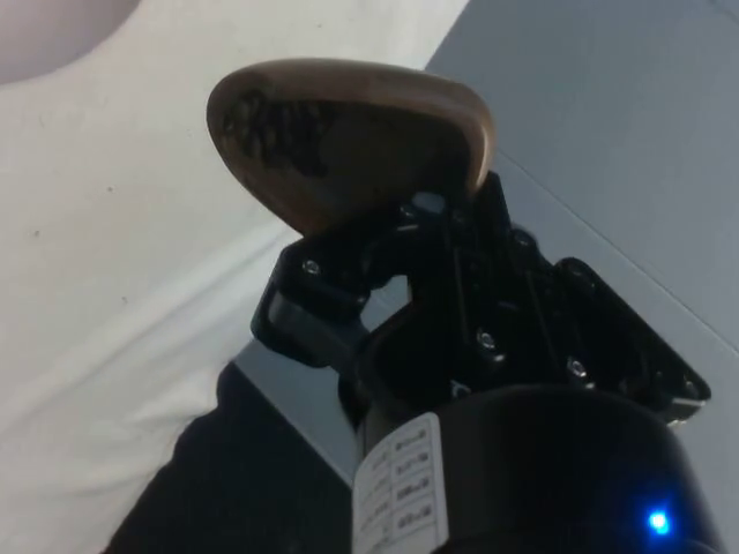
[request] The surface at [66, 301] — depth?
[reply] 522 millimeters
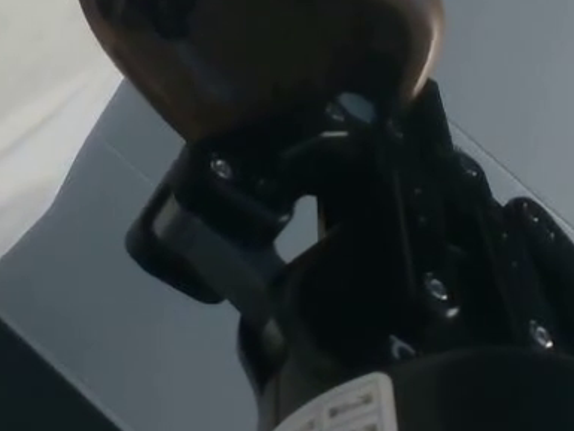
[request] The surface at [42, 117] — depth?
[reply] 694 millimeters
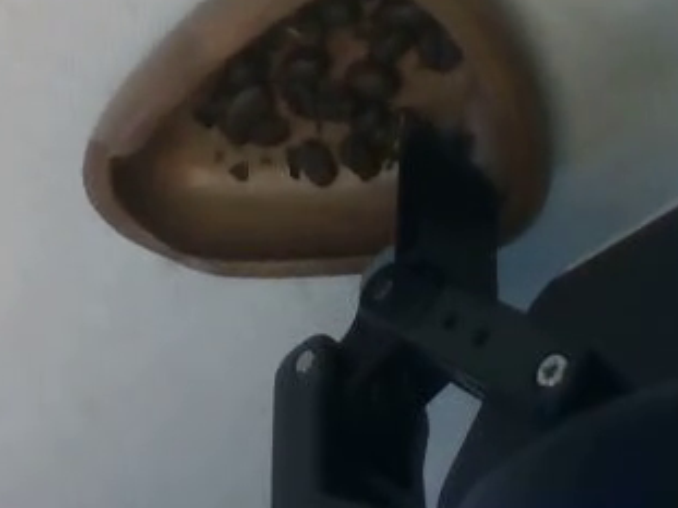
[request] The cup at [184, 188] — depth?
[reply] 290 millimeters
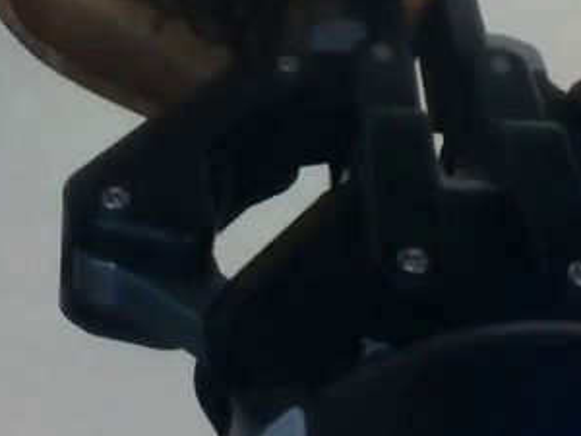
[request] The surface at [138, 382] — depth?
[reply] 637 millimeters
